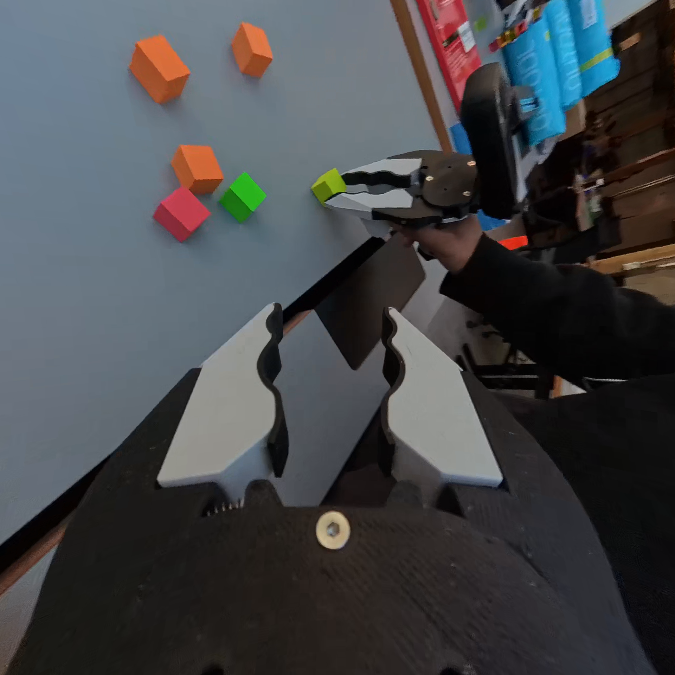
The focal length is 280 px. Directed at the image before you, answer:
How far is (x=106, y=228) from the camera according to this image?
0.195 m

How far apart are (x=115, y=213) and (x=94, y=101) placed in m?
0.077

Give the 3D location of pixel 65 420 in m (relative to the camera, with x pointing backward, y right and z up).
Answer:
(-0.172, -0.166, -0.051)

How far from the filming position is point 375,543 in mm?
48

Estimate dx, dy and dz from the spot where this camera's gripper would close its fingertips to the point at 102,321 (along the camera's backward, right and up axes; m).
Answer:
(-0.036, -0.157, -0.004)

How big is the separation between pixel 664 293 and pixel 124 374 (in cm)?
593.7

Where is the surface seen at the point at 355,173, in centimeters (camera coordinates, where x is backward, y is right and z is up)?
(-32.0, 2.0, 18.5)

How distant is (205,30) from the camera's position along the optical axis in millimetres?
259

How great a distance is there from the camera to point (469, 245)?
1.020 ft

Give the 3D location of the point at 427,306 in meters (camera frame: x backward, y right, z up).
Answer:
(-0.492, 0.156, 0.054)

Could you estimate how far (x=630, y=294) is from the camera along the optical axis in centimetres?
31.0

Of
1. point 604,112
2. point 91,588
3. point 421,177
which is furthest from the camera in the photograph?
point 604,112

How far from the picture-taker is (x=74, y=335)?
178mm

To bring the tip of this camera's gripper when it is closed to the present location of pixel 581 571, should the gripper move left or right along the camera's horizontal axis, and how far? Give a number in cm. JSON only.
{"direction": "right", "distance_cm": 4.2}

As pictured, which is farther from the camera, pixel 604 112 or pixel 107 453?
pixel 604 112

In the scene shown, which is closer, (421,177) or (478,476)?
(478,476)

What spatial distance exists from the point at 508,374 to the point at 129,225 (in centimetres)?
266.0

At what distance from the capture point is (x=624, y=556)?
163mm

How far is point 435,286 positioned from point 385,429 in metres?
0.491

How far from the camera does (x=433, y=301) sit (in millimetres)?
509

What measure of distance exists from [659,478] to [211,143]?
1.373 ft

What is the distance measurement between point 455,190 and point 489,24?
3.761 feet

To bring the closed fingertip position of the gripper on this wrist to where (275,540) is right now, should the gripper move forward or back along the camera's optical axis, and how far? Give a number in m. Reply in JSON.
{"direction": "back", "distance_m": 0.104}

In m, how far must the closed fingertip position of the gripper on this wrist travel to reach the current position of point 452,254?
0.221

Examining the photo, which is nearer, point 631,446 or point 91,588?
point 91,588

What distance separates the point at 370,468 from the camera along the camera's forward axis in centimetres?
32.1

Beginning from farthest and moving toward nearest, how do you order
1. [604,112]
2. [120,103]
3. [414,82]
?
[604,112]
[414,82]
[120,103]
